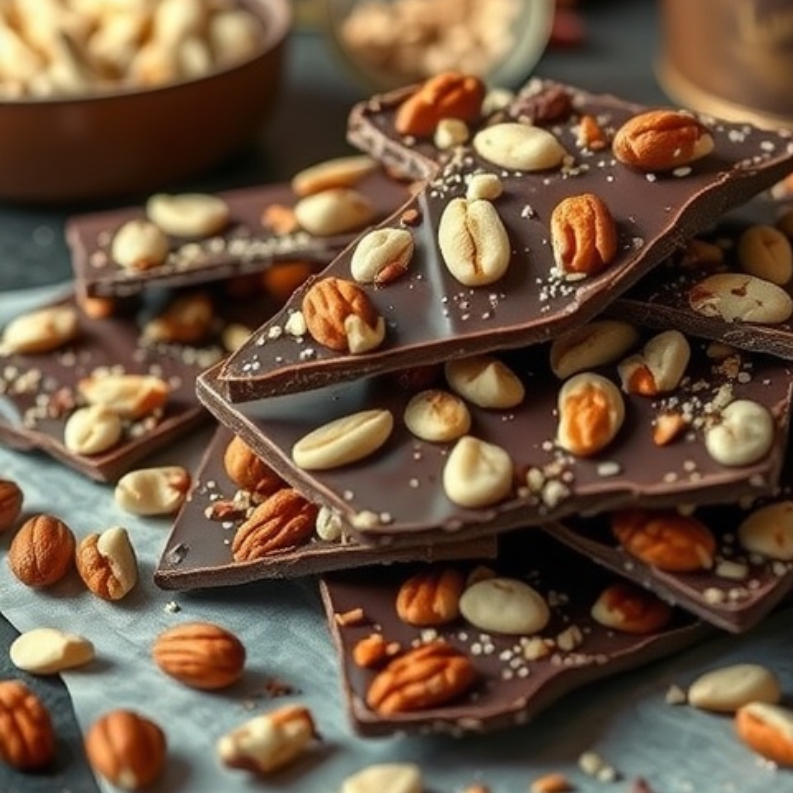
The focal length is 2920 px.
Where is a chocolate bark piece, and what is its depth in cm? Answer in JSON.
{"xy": [531, 238], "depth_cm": 62.6}
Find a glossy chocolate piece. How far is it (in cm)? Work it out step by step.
Location: (528, 444)
Edges: (223, 424), (787, 434)
Apparent span = √((787 − 223)² + (434 − 424)²) = 564 px
Real span ≈ 11.5 cm
Depth = focal length × real span ÷ apparent span = 2920 × 11.5 ÷ 564 = 59.5 cm
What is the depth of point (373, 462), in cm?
60.0
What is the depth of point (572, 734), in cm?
58.2
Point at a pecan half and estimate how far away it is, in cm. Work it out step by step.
Location: (421, 680)
Edges: (366, 699), (472, 660)
Apparent span = √((472 − 366)² + (699 − 660)²) = 113 px
Real span ≈ 2.2 cm
Depth = focal length × real span ÷ apparent span = 2920 × 2.2 ÷ 113 = 56.8 cm
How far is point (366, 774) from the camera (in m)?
0.565
